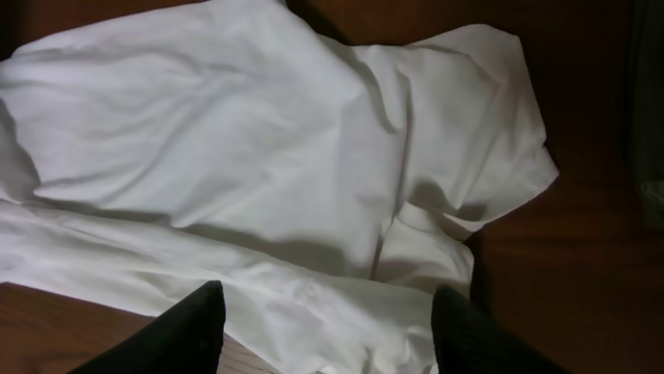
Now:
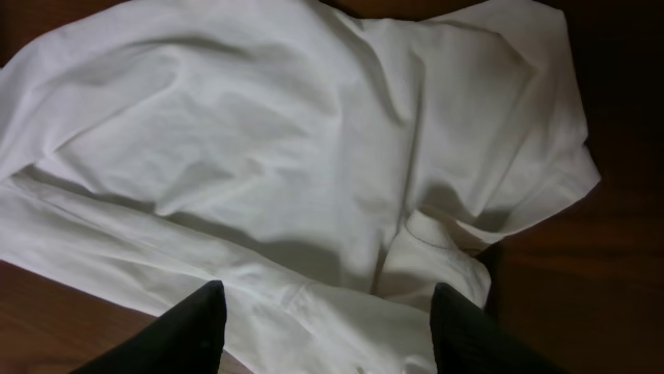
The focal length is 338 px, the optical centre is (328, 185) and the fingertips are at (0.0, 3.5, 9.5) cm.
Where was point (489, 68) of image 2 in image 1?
[463, 83]
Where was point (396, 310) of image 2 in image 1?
[397, 291]
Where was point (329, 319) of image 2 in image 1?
[337, 304]
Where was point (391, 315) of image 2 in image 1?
[392, 296]
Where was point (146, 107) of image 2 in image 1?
[156, 126]
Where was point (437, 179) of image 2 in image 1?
[424, 177]
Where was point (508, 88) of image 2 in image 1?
[479, 100]
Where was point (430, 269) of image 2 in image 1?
[421, 253]
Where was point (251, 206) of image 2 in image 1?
[261, 211]
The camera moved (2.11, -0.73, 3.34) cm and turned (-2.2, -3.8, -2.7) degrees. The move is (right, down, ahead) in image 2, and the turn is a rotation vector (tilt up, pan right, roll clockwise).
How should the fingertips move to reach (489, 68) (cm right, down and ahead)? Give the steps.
In image 1: (463, 83)
Lens distortion: small
Without the rotation = (463, 83) rotated by (2.2, 3.8, 2.7) degrees = (497, 73)
Disparity in x = 497 - 489 = 8 px, too small to triangulate
Depth ~ 22.7 cm
Right of the camera ~ 10.9 cm
Down from the camera ~ -8.0 cm
Offset = (right, down, depth) - fingertips = (10.9, -8.0, 22.7) - (0.0, 3.5, 9.5) = (10.9, -11.5, 13.2) cm
Between the fingers? no
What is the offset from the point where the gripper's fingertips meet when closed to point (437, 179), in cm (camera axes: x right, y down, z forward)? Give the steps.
In image 1: (424, 177)
Lens distortion: small, but the shift is too small to rely on once the turn is undone
Depth ~ 23.9 cm
Right of the camera = (x - centre x) * depth / focal length = (437 - 328) * 23.9 / 338 = 7.7 cm
Down from the camera = (y - centre y) * depth / focal length = (179 - 185) * 23.9 / 338 = -0.4 cm
Offset = (right, down, depth) - fingertips = (7.7, -0.4, 23.9) - (0.0, 3.5, 9.5) = (7.7, -3.9, 14.4) cm
Between the fingers? no
